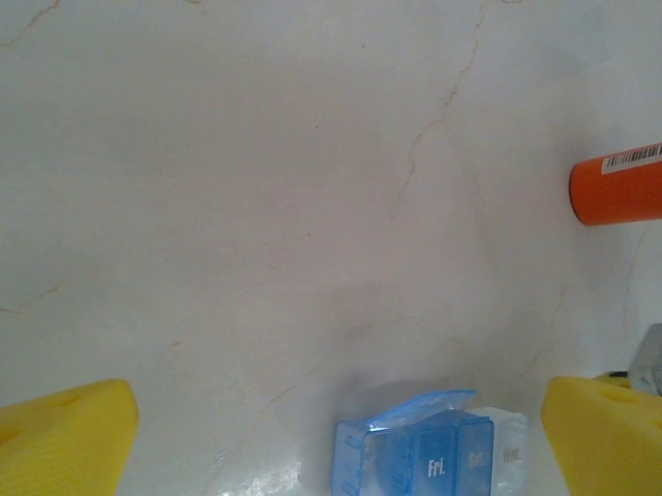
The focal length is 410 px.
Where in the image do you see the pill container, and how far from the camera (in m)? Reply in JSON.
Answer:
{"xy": [424, 460], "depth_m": 0.165}

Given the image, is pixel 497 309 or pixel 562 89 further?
pixel 562 89

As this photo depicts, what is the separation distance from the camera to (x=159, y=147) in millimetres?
146

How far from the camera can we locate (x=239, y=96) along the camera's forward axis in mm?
165

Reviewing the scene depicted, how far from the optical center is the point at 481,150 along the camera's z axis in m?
0.25

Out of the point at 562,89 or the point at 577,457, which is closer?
the point at 577,457

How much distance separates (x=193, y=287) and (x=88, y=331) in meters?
0.04

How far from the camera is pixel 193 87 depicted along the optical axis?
6.10 inches

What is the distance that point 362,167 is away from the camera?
0.20m

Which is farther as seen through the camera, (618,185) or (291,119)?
(618,185)

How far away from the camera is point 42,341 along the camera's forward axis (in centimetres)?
12.2

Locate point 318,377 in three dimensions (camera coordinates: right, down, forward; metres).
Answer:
(-0.006, 0.056, 0.175)

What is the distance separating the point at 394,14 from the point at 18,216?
0.20 meters

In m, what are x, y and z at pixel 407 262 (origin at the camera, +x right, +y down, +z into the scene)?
(0.039, 0.008, 0.209)

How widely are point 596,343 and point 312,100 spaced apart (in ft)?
0.94

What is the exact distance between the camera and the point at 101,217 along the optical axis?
0.440ft

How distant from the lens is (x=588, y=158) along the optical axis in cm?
33.0

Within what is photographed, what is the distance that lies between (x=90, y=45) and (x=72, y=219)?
6.0 centimetres
